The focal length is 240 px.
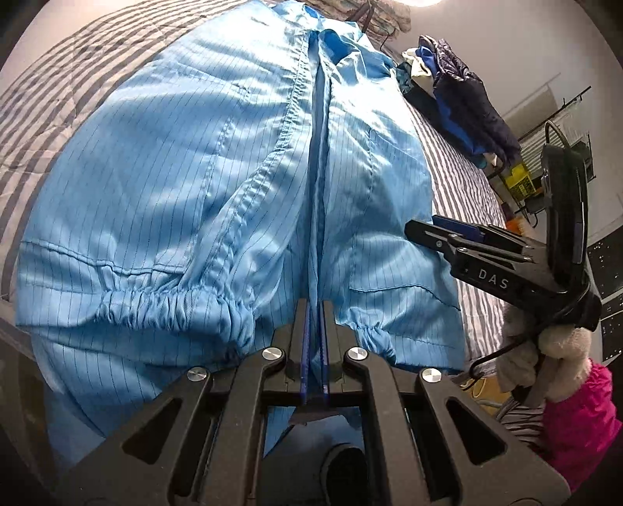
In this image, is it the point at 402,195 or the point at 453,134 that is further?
the point at 453,134

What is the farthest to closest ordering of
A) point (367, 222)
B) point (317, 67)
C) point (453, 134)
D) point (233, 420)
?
1. point (453, 134)
2. point (317, 67)
3. point (367, 222)
4. point (233, 420)

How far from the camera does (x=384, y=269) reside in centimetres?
13.7

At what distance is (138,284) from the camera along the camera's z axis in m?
0.085

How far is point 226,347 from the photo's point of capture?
0.295 ft

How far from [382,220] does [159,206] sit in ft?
0.434

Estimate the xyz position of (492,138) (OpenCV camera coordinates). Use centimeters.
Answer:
(42.6, -26.0, 40.5)

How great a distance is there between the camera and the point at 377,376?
0.219ft

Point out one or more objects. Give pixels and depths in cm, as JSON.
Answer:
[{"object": "large light-blue coat", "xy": [218, 187], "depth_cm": 11.8}]

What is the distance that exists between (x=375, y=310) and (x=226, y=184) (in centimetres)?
10.5

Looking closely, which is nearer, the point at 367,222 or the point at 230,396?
the point at 230,396

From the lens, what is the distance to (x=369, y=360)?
0.244ft

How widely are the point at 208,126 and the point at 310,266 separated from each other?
105mm

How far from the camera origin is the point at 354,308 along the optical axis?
0.124 m

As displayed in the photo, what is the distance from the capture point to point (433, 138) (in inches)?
16.54

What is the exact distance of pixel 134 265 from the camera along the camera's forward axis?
88 mm

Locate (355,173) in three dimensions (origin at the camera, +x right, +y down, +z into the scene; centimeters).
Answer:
(2.9, -5.0, 15.4)

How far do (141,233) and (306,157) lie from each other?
108mm
